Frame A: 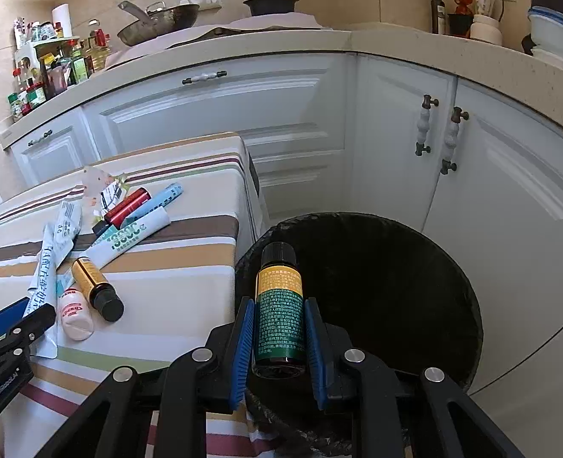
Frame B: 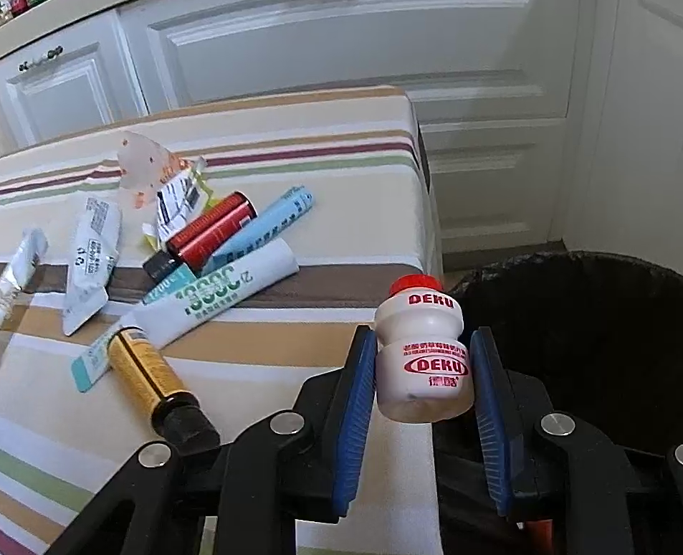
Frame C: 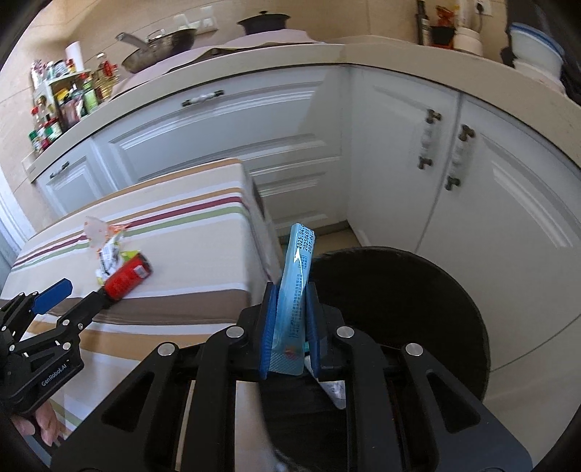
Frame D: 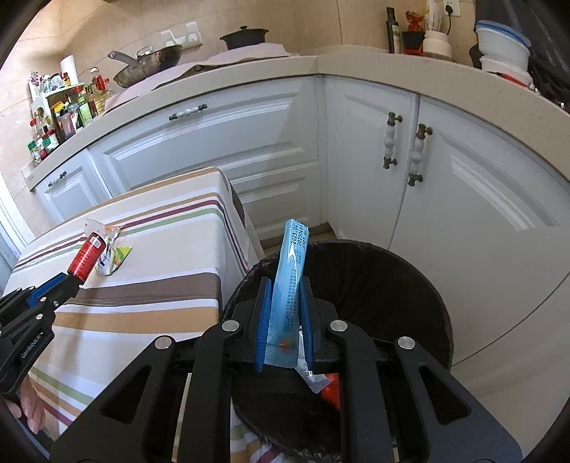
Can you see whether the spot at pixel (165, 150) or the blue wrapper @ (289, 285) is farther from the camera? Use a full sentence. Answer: Out of the spot at pixel (165, 150) and the blue wrapper @ (289, 285), the one further from the camera is the spot at pixel (165, 150).
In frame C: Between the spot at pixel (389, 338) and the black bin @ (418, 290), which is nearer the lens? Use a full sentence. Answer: Looking at the black bin @ (418, 290) and the spot at pixel (389, 338), the camera sits closer to the black bin @ (418, 290).
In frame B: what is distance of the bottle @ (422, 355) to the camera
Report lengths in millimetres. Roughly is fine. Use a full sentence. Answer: The range from the camera to the bottle @ (422, 355) is 106 millimetres.
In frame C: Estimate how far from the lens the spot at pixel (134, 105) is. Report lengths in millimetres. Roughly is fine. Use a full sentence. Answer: The spot at pixel (134, 105) has a depth from the camera of 417 millimetres.
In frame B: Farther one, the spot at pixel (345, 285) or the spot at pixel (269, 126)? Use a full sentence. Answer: Given the spot at pixel (345, 285) and the spot at pixel (269, 126), the farther one from the lens is the spot at pixel (269, 126).
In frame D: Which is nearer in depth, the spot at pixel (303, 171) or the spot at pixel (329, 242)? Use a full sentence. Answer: Of the spot at pixel (303, 171) and the spot at pixel (329, 242), the lower depth value goes to the spot at pixel (329, 242).
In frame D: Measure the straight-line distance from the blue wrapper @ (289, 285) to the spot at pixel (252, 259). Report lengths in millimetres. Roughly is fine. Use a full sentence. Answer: The blue wrapper @ (289, 285) and the spot at pixel (252, 259) are 323 millimetres apart.
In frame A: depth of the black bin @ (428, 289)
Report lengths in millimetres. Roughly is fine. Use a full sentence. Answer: The black bin @ (428, 289) lies at roughly 285 millimetres from the camera.
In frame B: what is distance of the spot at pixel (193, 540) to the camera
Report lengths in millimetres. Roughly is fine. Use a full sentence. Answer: Looking through the camera, the spot at pixel (193, 540) is about 68 millimetres away.
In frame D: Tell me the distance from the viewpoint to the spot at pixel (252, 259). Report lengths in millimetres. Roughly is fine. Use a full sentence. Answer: The spot at pixel (252, 259) is at a depth of 431 millimetres.
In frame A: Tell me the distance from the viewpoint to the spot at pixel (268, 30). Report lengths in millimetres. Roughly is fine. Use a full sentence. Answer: The distance between the lens and the spot at pixel (268, 30) is 549 millimetres.
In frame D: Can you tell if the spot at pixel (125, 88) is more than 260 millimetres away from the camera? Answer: yep
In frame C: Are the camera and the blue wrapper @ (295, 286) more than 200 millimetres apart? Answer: nope
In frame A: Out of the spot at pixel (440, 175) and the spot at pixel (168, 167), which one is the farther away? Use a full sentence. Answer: Between the spot at pixel (440, 175) and the spot at pixel (168, 167), the greater distance from the camera belongs to the spot at pixel (440, 175).
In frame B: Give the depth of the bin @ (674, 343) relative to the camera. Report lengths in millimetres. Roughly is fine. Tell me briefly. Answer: Measured from the camera, the bin @ (674, 343) is 263 millimetres away.
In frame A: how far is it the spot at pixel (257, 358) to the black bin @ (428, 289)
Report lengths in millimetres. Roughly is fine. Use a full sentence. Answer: The Euclidean distance from the spot at pixel (257, 358) to the black bin @ (428, 289) measures 271 millimetres.
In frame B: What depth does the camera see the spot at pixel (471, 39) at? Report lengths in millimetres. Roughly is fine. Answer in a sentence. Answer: The distance between the camera and the spot at pixel (471, 39) comes out to 604 millimetres.
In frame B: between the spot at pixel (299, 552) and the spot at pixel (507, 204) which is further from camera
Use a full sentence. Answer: Comparing how far the spot at pixel (299, 552) and the spot at pixel (507, 204) are from the camera, the farther is the spot at pixel (507, 204).
